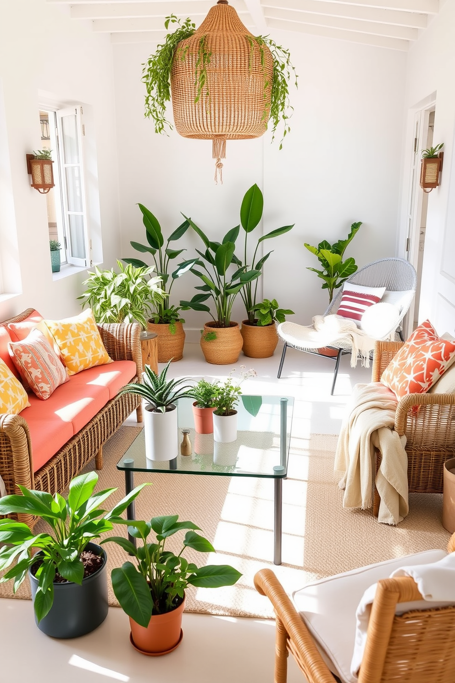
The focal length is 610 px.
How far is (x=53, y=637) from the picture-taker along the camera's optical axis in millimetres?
2104

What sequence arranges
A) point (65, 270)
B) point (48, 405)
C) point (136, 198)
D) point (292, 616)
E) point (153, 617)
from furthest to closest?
point (136, 198) > point (65, 270) > point (48, 405) > point (153, 617) > point (292, 616)

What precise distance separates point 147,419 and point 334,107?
160 inches

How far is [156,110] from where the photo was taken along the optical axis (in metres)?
3.00

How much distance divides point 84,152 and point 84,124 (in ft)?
0.75

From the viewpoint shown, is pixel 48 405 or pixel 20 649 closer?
pixel 20 649

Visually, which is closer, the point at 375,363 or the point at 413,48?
the point at 375,363

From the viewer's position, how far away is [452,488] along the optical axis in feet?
8.68

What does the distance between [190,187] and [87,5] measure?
1.79m

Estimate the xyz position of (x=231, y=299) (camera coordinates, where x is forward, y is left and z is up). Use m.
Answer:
(5.48, -0.04, 0.38)

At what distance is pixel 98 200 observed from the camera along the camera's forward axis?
5336 mm

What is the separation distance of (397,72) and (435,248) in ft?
7.13

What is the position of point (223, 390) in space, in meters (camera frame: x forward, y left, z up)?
(2.71, 0.02, -0.22)

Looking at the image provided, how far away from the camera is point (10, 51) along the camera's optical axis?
3.65 meters

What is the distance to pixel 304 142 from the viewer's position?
5594 millimetres

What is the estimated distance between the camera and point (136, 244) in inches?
217

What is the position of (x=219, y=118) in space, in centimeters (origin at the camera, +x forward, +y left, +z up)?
(238, 3, 88)

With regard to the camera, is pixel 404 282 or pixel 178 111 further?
pixel 404 282

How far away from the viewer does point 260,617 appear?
2.20 m

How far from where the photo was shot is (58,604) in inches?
80.4

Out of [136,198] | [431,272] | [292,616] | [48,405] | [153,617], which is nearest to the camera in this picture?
[292,616]

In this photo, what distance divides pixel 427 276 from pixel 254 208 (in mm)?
1746

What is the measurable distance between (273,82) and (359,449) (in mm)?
1664
